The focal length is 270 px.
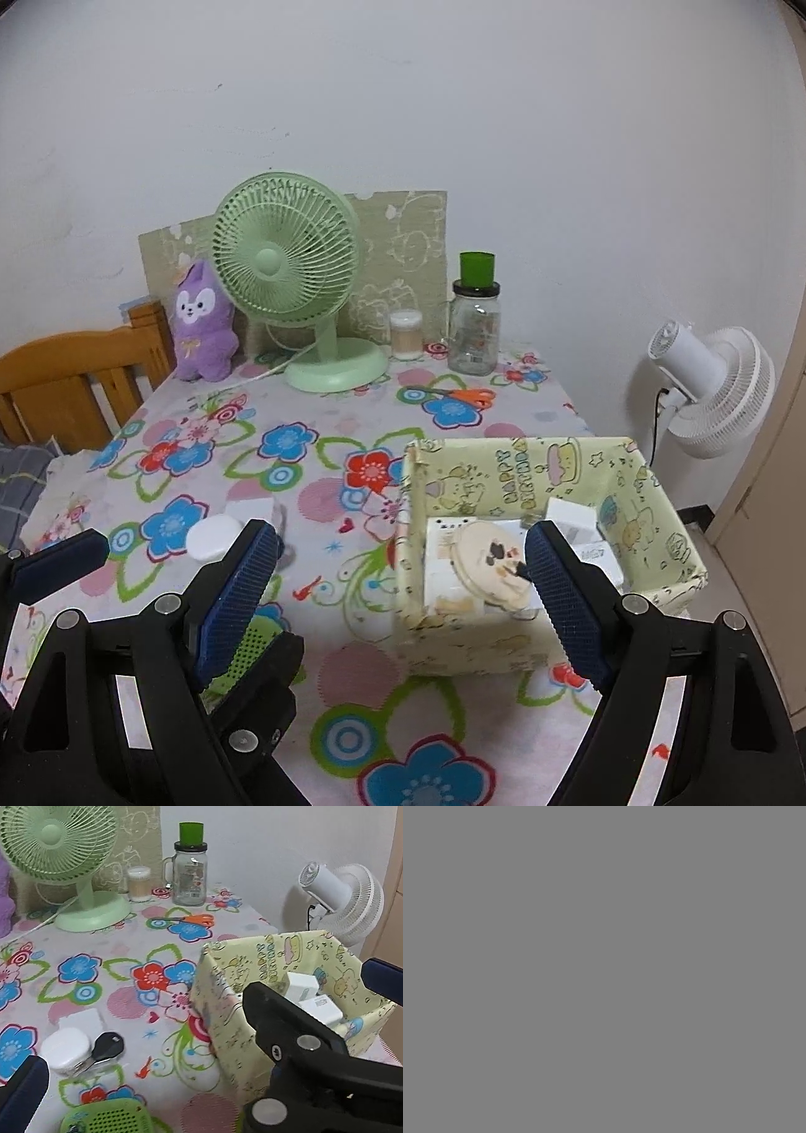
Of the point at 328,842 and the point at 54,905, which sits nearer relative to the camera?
the point at 54,905

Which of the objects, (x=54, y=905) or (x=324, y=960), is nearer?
(x=324, y=960)

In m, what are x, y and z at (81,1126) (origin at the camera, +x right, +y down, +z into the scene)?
(-0.109, 0.151, 0.208)

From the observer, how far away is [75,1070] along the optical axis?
0.234 meters

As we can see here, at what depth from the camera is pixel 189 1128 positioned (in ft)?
0.752

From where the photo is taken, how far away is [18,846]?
1.099 ft

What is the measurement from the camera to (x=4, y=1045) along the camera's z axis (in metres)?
0.271

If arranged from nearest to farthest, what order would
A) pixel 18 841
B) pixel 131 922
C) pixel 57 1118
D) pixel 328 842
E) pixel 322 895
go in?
pixel 57 1118 → pixel 18 841 → pixel 131 922 → pixel 322 895 → pixel 328 842

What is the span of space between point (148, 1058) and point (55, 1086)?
0.111 meters

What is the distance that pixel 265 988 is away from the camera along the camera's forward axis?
10.3 cm

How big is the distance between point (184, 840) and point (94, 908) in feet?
0.787

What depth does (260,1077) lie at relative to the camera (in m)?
0.208

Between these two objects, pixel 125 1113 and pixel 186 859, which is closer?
pixel 125 1113

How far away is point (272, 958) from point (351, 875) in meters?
0.631

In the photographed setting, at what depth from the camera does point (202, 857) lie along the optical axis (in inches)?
21.59

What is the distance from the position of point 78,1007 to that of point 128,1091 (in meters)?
0.147

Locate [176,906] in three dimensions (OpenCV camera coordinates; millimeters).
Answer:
(-55, -142, 600)

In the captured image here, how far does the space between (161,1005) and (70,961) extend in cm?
19.0

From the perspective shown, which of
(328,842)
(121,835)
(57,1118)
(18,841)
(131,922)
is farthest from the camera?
(328,842)

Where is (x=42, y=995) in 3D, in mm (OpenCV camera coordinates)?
(-235, 38, 350)

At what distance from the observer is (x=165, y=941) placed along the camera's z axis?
1.582ft

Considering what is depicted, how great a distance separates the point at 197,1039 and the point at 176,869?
15.30 inches

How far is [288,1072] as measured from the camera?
0.065m
